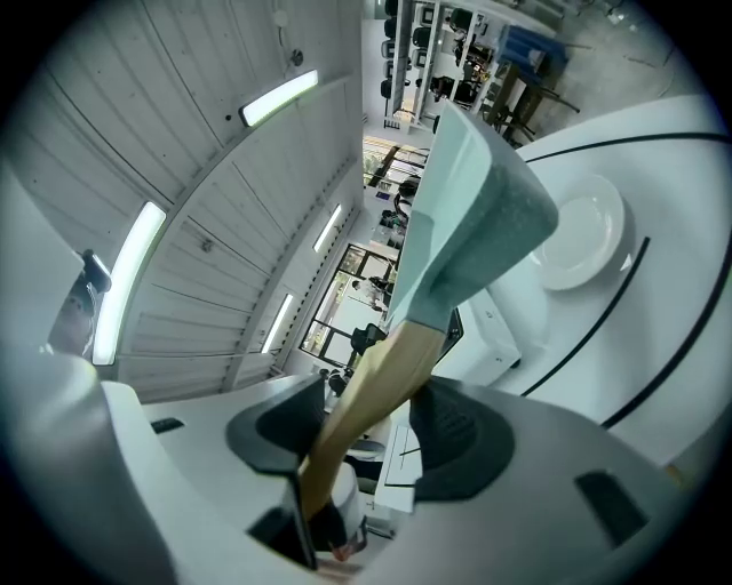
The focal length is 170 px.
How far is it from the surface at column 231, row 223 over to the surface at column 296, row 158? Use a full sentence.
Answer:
The distance of the surface at column 231, row 223 from the surface at column 296, row 158 is about 1.39 metres.
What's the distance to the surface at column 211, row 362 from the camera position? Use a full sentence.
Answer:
The image puts the surface at column 211, row 362 at a depth of 1.93 metres.
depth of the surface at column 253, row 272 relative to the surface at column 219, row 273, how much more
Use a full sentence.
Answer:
The depth gap between the surface at column 219, row 273 and the farther surface at column 253, row 272 is 0.60 metres.
